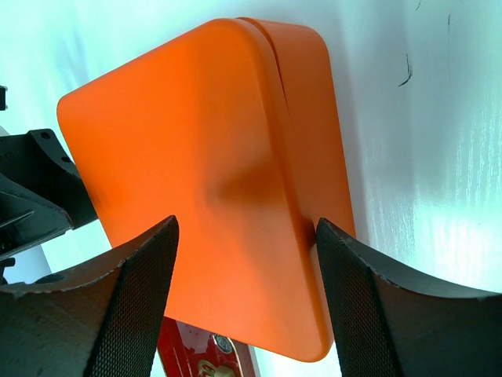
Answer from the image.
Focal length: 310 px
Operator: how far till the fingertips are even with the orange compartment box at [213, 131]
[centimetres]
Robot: about 3.2 centimetres
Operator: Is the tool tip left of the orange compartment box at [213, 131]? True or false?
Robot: false
